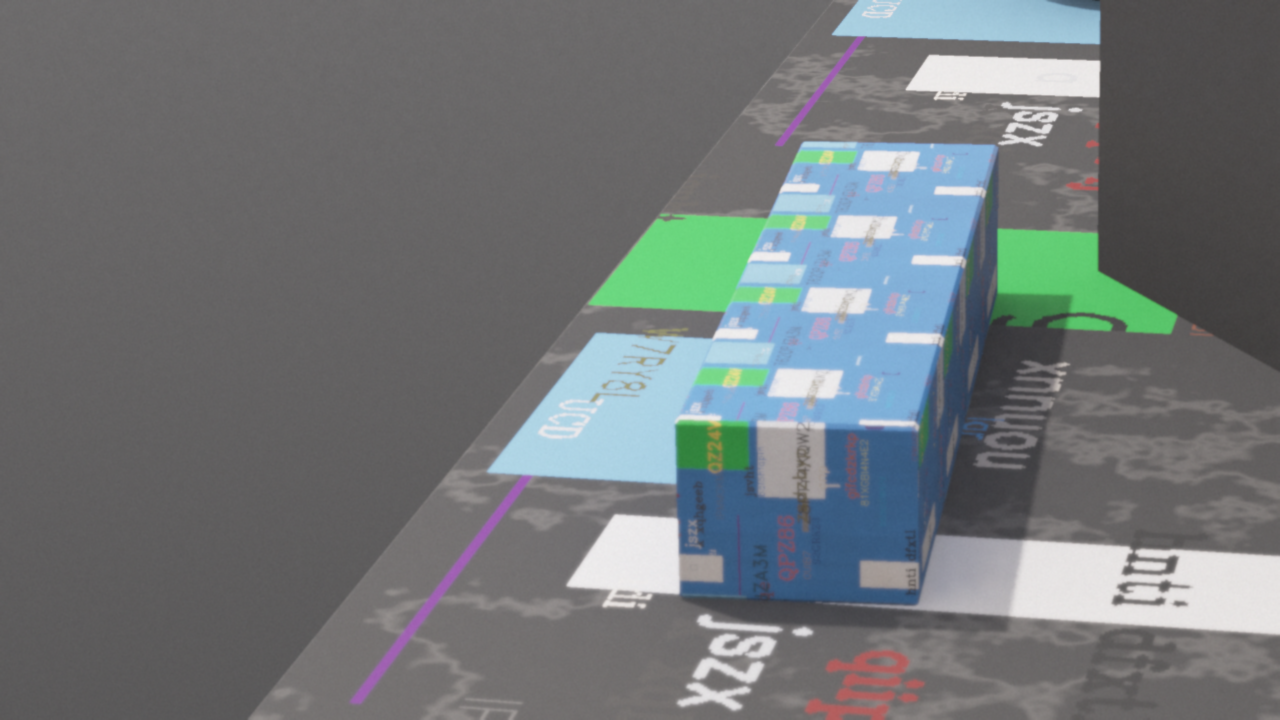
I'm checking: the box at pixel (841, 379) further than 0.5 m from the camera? yes
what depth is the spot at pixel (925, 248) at 0.830 m
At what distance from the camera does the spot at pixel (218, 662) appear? 2.788 m
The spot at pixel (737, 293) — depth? 0.804 m
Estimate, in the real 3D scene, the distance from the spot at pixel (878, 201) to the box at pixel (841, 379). 0.118 m
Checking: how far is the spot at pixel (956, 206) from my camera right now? 0.858 m
